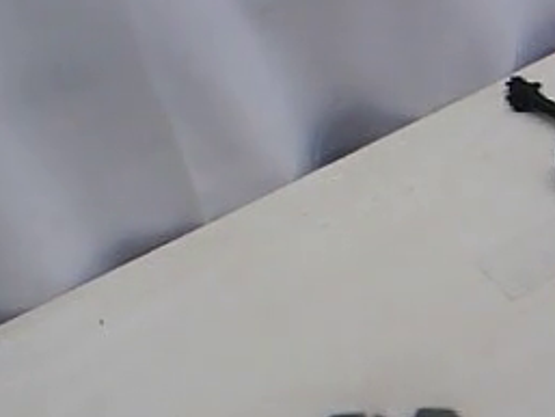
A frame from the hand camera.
<question>How far would I have to move to get from pixel x=545, y=197 to pixel x=74, y=171 in a straight line in m? Reply in plain English.</question>
<answer>About 0.226 m apart.</answer>
<question>how far is it pixel x=458, y=275 to pixel x=333, y=122
Measure in m. Reply in plain English.</question>
<answer>Around 0.117 m, point to point.</answer>
<question>Compute the norm of the vector from pixel x=70, y=89 to pixel x=273, y=288. Measure in m. Reply in plain English.</question>
<answer>Just about 0.131 m.</answer>
